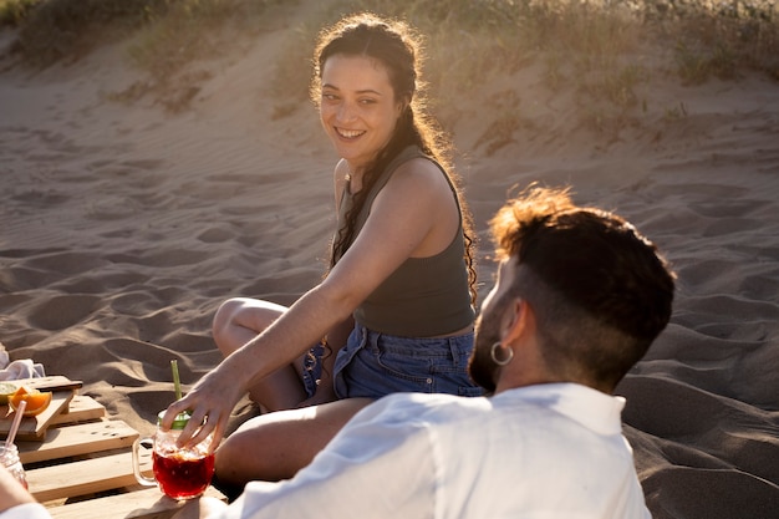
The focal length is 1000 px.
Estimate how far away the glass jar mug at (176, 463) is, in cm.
245.7
